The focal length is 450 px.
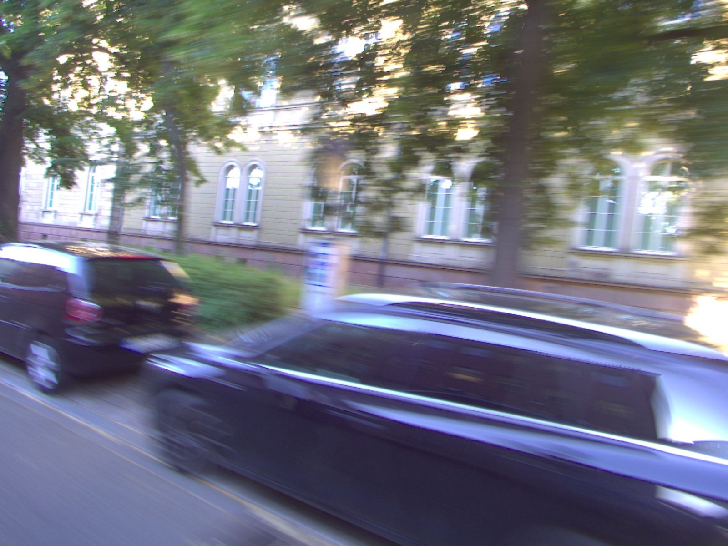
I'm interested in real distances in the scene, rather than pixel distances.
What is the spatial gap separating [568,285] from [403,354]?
14.6m

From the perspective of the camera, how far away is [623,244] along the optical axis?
633 inches

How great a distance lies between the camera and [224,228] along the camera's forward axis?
2542cm

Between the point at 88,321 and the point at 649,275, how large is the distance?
1688cm

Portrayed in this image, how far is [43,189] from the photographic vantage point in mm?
33863

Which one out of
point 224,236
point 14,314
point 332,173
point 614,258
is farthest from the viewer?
point 224,236

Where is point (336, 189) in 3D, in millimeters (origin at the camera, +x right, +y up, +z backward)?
(-409, 1179, -6673)

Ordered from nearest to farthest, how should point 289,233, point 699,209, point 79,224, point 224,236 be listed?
point 699,209
point 289,233
point 224,236
point 79,224

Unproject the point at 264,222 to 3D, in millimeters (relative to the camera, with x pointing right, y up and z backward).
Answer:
(-5351, 2591, -24090)

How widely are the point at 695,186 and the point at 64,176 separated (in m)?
22.3

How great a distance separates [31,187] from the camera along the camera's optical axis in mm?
34858

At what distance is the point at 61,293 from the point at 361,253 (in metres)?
17.0

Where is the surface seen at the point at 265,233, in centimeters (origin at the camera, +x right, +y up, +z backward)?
(-525, 203, -2396)

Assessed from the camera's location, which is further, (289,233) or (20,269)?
(289,233)

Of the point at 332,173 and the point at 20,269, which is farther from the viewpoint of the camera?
the point at 332,173

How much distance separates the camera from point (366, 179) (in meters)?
8.05

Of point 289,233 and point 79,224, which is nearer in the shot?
point 289,233

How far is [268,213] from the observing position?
78.6 ft

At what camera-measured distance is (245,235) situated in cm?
2466

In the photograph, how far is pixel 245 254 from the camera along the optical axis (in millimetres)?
24434

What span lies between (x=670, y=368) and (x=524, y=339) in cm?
61

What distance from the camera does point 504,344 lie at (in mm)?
2301

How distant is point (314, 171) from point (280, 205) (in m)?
16.6
